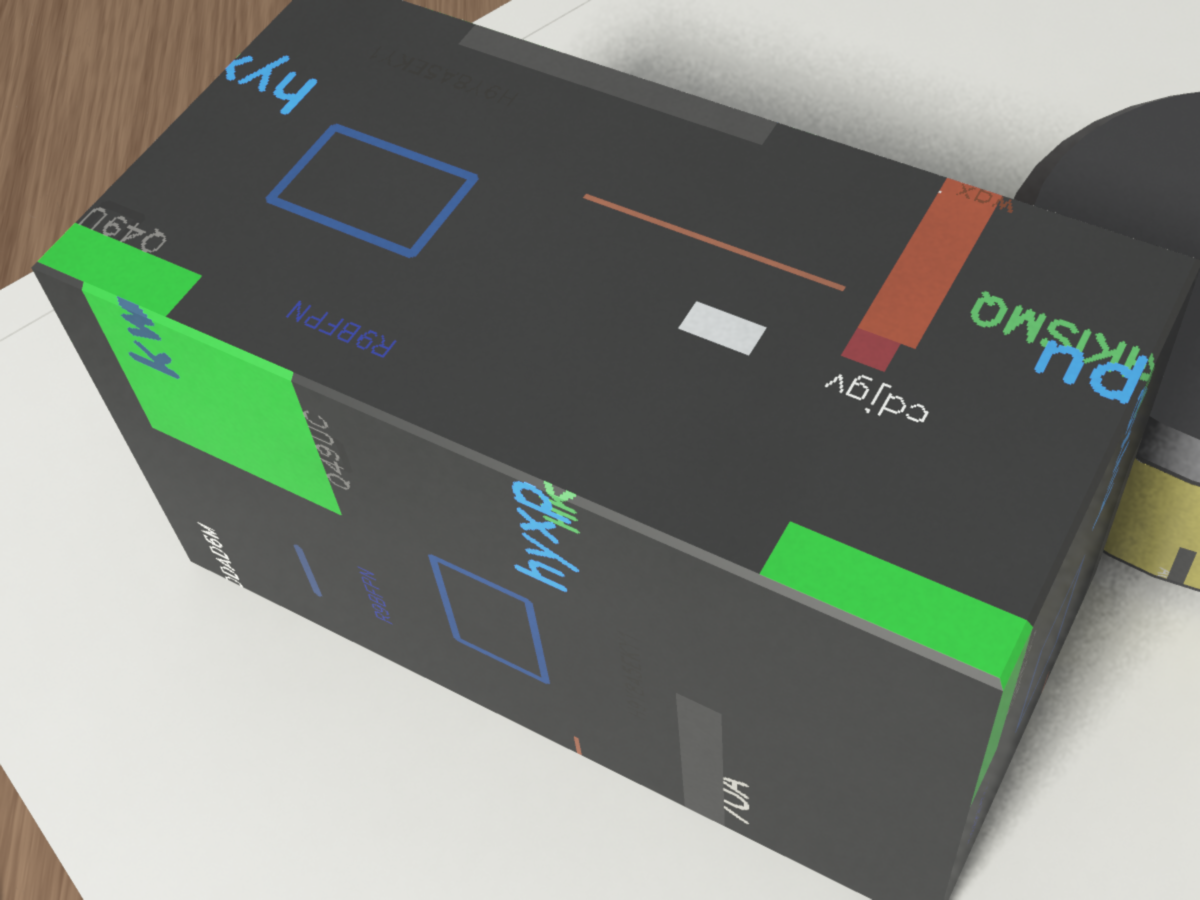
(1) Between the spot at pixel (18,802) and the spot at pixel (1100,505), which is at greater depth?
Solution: the spot at pixel (18,802)
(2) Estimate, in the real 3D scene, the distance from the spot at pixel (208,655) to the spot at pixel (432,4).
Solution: 90.4cm
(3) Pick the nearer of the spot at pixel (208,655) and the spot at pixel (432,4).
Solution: the spot at pixel (208,655)
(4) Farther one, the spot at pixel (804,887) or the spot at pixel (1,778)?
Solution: the spot at pixel (1,778)
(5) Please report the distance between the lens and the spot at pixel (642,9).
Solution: 34.3cm
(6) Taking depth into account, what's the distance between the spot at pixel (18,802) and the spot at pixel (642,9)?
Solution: 58.2cm
